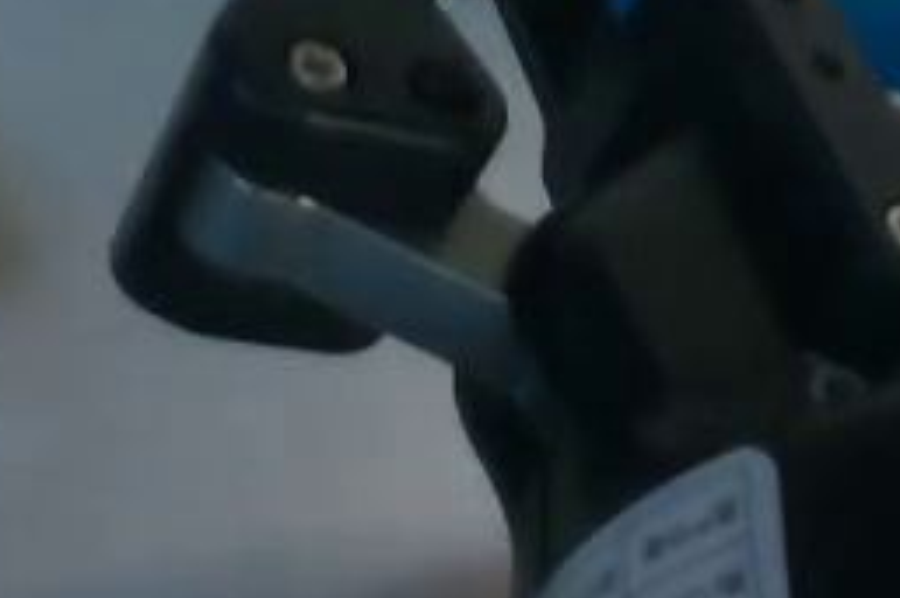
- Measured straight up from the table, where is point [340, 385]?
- Its height is 0.000 metres.
